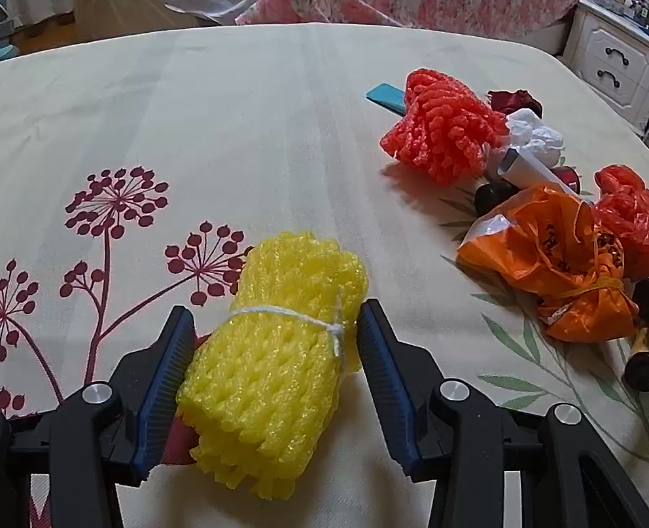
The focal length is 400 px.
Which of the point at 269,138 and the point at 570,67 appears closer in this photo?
the point at 269,138

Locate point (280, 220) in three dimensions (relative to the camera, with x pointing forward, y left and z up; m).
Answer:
(0.187, 0.021, 0.020)

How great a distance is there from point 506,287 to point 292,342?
116 mm

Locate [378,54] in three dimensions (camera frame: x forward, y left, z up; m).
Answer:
(0.315, -0.052, 0.180)

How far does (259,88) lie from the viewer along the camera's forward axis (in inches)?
10.33

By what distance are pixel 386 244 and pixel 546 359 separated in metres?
0.092

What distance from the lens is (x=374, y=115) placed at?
0.250 metres

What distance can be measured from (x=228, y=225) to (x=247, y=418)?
0.109 m

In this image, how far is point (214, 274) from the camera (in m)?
0.164

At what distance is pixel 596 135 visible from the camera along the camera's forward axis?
0.903 ft

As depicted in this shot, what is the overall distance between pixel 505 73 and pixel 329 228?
27.3 centimetres

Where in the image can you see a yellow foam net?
(272, 381)

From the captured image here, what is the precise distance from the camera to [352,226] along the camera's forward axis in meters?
0.188

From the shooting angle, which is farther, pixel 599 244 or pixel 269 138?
pixel 269 138

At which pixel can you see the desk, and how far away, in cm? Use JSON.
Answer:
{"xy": [151, 103], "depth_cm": 24.1}

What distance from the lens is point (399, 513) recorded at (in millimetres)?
113

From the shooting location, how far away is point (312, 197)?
19.8 centimetres

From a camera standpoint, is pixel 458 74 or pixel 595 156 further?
pixel 458 74

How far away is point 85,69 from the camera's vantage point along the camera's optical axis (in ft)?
0.895
